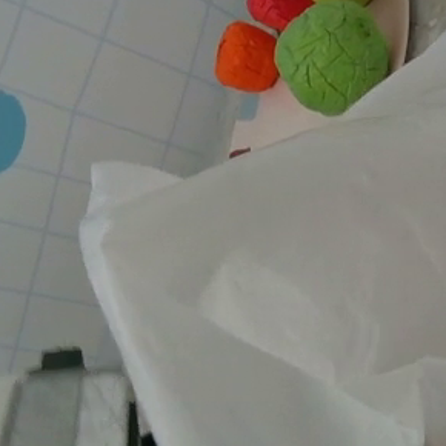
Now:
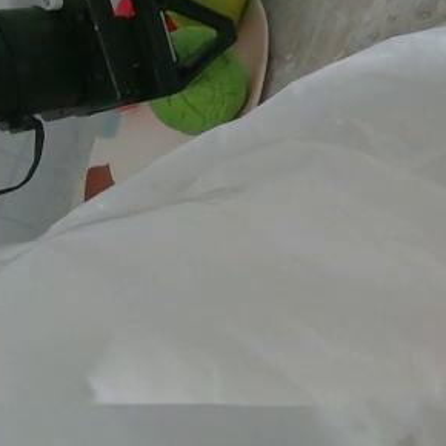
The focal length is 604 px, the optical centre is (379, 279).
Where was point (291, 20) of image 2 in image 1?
out of view
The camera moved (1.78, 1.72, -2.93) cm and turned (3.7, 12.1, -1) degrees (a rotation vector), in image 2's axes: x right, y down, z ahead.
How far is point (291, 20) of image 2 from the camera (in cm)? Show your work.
Match in image 1: out of view, so can't triangulate
Depth by eye ≈ 43.9 cm
